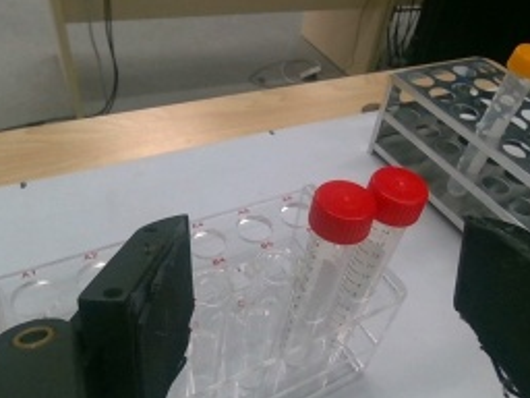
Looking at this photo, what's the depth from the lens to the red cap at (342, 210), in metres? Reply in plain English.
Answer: The range from the camera to the red cap at (342, 210) is 0.142 metres.
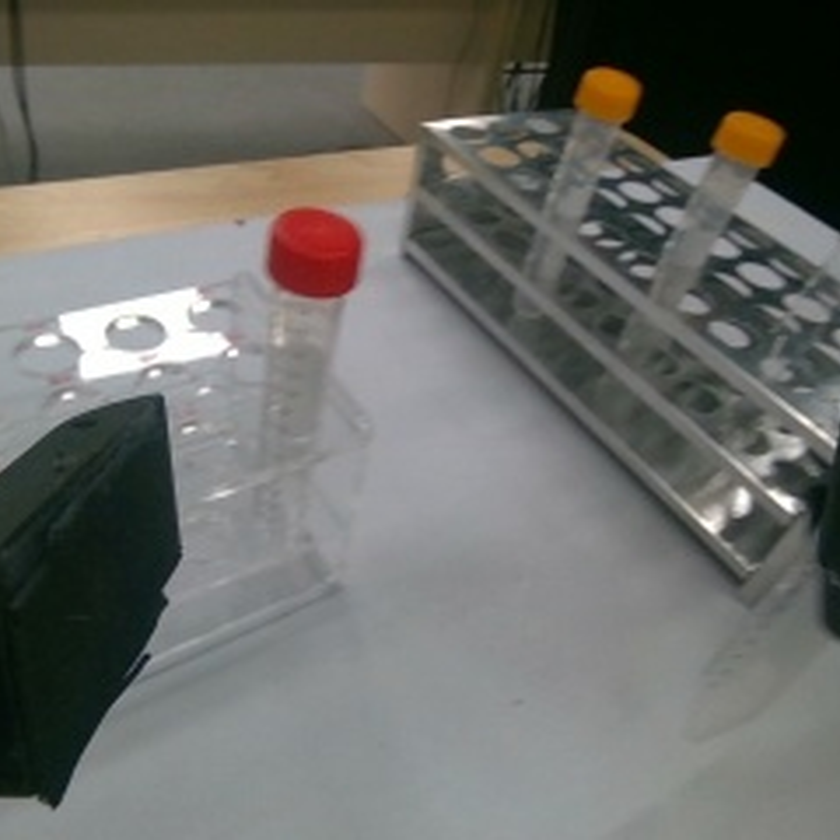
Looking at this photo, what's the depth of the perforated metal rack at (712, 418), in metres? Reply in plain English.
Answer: The range from the camera to the perforated metal rack at (712, 418) is 0.273 metres.
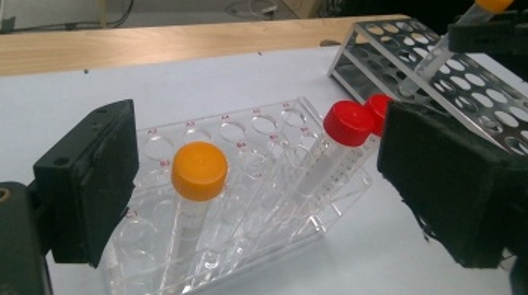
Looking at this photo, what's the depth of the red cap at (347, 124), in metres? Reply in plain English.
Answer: The range from the camera to the red cap at (347, 124) is 0.145 metres.
